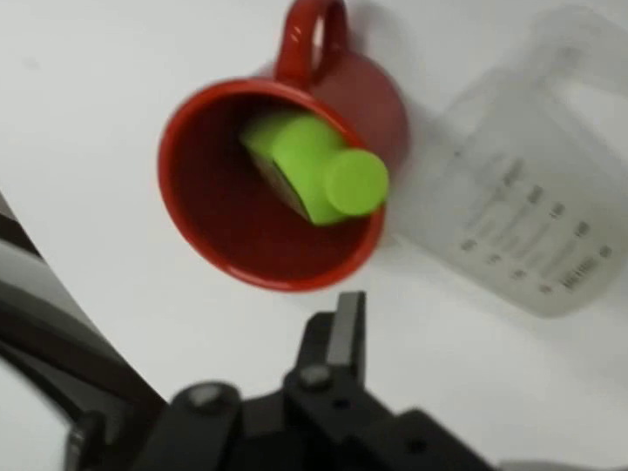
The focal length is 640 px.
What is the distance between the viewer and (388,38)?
281 millimetres

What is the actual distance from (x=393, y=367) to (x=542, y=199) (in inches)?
5.92

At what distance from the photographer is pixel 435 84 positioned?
0.284 metres

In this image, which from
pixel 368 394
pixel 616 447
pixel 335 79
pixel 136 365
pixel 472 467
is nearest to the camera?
pixel 472 467

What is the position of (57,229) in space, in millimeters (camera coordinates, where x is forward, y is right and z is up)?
(409, -152, 3)

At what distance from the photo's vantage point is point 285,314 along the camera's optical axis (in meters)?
0.387

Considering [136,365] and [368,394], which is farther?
[136,365]

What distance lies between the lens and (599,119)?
268 mm

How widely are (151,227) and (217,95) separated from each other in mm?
162

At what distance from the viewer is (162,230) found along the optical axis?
383mm

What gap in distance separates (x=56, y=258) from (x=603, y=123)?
0.329 meters

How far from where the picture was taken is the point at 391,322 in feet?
1.214

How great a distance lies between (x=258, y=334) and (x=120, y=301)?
9.0 cm

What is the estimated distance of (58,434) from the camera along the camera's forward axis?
2.684ft

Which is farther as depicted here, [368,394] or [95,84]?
[95,84]

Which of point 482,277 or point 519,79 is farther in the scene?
point 482,277

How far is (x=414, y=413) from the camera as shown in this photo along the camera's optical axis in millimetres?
99

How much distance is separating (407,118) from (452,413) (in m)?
0.202

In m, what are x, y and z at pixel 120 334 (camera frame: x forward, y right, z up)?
(0.430, -0.123, -0.064)

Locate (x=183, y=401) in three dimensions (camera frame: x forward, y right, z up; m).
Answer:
(0.111, -0.022, -0.028)

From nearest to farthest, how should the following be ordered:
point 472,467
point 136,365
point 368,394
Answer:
point 472,467 < point 368,394 < point 136,365

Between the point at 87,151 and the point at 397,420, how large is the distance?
0.314 meters

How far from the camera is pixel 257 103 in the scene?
0.291 metres
